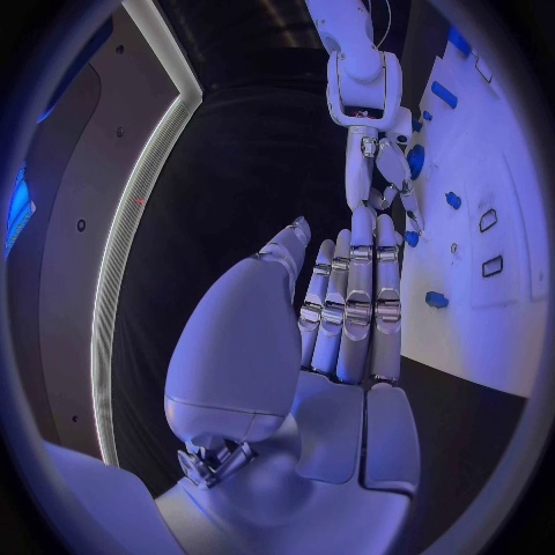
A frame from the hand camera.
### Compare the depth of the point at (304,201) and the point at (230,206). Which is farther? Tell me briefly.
The point at (230,206).

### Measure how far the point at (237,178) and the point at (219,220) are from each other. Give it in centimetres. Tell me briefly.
Best guess: 19.3 centimetres.

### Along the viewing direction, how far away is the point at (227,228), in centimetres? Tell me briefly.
Estimated at 69.4 centimetres.

